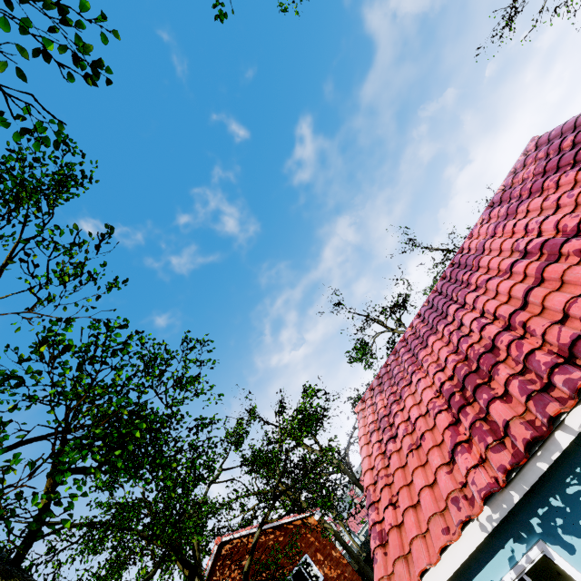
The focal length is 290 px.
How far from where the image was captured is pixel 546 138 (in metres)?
7.89

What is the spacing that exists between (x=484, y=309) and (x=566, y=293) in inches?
73.1

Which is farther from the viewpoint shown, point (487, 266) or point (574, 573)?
point (487, 266)

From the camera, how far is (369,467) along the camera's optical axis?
7762mm

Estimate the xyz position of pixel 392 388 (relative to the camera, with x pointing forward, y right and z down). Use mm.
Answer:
(8961, 3150, 3010)

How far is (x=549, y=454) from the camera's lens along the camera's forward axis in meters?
3.90

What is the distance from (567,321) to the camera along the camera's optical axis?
177 inches

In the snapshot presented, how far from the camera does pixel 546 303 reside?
4.95m

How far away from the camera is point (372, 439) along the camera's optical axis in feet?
27.1

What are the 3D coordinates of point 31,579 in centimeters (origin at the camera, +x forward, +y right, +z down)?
(539, -481, 537)

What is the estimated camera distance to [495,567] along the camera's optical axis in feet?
15.1

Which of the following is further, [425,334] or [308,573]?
[308,573]

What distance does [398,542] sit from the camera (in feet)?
17.6

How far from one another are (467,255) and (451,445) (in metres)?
5.68

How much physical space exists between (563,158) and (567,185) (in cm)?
102

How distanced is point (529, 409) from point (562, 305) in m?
1.73

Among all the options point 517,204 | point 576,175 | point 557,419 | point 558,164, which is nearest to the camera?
point 557,419

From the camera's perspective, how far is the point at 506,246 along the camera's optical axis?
6.96 m

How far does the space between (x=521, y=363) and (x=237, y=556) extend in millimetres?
20288

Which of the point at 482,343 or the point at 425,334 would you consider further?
the point at 425,334

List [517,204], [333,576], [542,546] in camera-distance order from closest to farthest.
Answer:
[542,546] → [517,204] → [333,576]

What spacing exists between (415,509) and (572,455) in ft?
9.04

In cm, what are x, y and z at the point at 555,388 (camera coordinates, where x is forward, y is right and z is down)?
(413, 376, 140)
